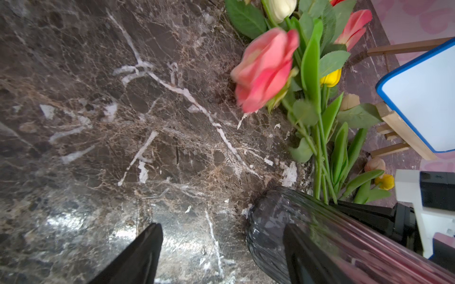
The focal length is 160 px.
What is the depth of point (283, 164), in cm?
24.1
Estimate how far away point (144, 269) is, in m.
0.075
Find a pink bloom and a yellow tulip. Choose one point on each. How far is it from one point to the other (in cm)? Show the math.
Pink bloom: at (259, 75), depth ~ 14.8 cm
Yellow tulip: at (327, 81), depth ~ 22.7 cm
Gap across the image ~ 11.8 cm
Depth gap = 22.7 - 14.8 = 7.9 cm
Distance = sqrt(gap across the image**2 + depth gap**2) = sqrt(11.8**2 + 7.9**2) = 14.2 cm
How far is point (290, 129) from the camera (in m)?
0.247
